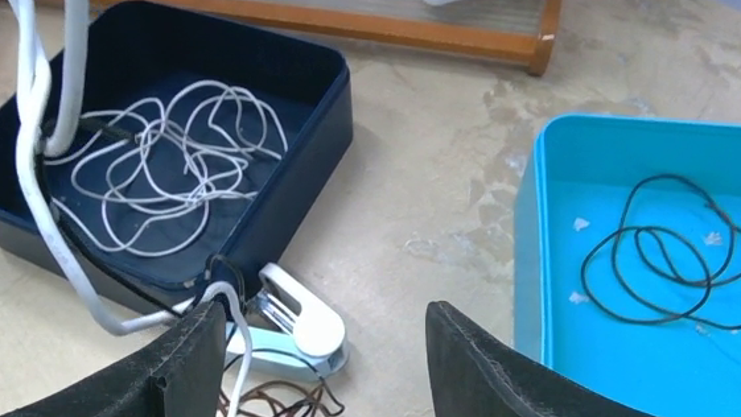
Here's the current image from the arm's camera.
Prompt: Forward distance along the gripper's axis, fingertips to the navy tray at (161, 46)?
Response: 11.9 in.

Prompt: How far am I from the white stapler at (297, 352), measured at the fingertips?
Response: 5.4 in.

Prompt: Are the gripper fingertips closer than 7 in to the teal bin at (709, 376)? Answer yes or no.
Response: No.

